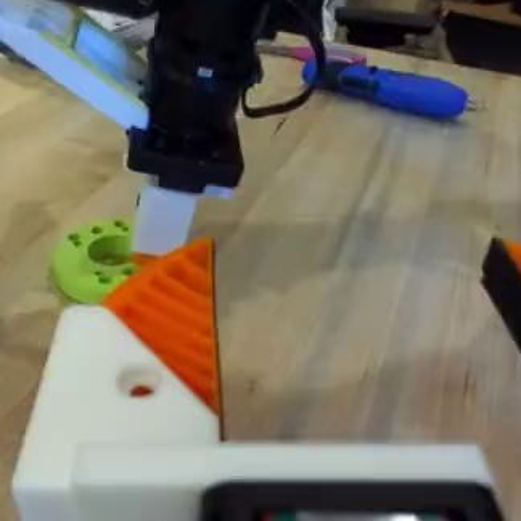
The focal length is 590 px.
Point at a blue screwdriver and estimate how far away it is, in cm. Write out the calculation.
Pixel: (431, 97)
Endpoints: (325, 72), (467, 106)
Apparent size = √((467 - 325)² + (106 - 72)²) = 146 px
Actual size ≈ 17.9 cm
Depth = focal length × actual size / apparent size = 590 × 17.9 / 146 = 72.3 cm
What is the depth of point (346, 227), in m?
0.524
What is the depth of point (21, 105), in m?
0.690
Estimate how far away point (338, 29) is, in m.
1.472
